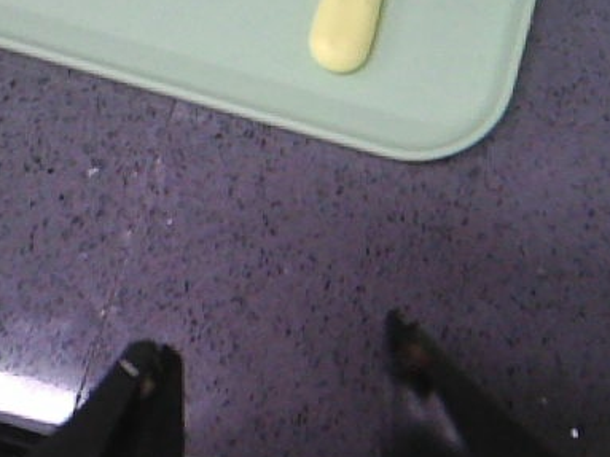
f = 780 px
Q: The spot at (107, 308): more than 500 mm from the lens or not?
A: Nope
Q: The spot at (211, 193): more than 100 mm from the lens or not?
A: Yep
Q: The spot at (395, 362): more than 210 mm from the lens or not?
A: Nope
